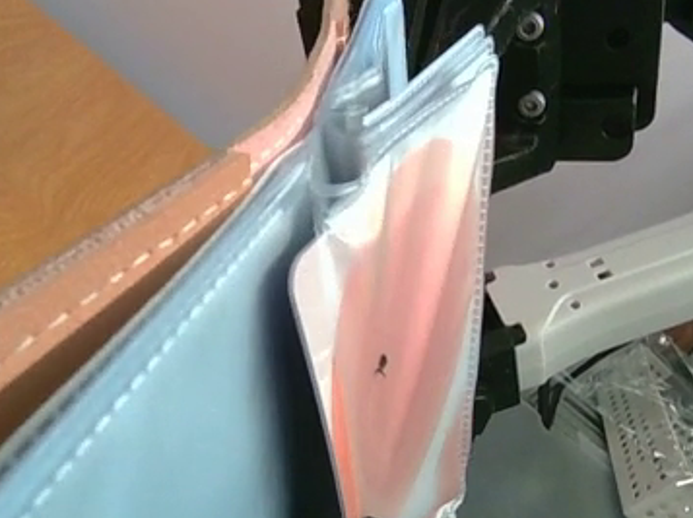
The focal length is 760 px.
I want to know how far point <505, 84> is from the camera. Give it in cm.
I'd say 19.7 cm.
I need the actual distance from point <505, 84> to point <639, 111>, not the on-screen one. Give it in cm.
Roughly 4.5 cm.
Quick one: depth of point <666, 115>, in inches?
It's roughly 27.4 in from the lens.
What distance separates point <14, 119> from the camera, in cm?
52.0 cm, roughly.
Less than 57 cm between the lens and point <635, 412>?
no
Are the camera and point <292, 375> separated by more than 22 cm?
no
